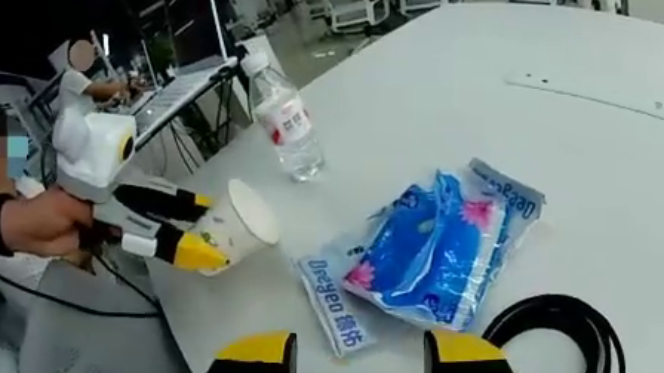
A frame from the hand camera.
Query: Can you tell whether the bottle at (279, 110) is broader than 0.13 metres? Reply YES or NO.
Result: NO
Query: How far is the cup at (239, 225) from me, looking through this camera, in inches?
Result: I'd estimate 9.9 inches.
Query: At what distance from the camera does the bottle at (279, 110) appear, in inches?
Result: The bottle at (279, 110) sits about 13.5 inches away.
